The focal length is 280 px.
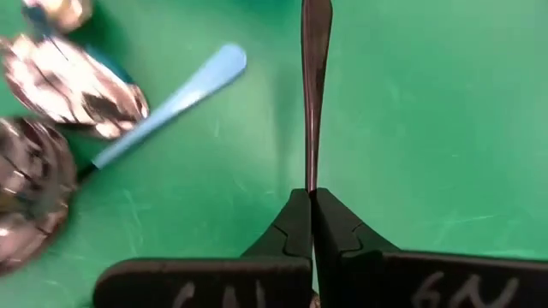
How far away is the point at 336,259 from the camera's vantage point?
67 millimetres

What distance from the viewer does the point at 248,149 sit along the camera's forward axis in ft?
0.527

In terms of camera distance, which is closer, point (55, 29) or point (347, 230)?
point (347, 230)

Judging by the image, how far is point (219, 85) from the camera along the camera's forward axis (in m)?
0.162

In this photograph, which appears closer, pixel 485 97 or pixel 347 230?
pixel 347 230

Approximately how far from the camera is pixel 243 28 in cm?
17.1

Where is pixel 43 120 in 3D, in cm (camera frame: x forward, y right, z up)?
(14.0, -11.8, 1.8)

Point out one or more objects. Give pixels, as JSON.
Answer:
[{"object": "plain metal spoon", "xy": [314, 68]}]

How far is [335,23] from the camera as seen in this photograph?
0.586ft

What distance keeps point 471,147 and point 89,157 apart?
0.230m

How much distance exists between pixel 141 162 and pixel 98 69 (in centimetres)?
5.4

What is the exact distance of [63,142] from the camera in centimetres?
13.7

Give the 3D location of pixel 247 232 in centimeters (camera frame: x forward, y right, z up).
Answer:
(15.4, -1.6, -4.3)

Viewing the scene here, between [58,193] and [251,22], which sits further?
[251,22]

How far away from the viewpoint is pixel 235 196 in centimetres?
15.6

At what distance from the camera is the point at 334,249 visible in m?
0.068

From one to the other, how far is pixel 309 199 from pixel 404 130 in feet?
0.364

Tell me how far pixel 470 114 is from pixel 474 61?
0.126ft
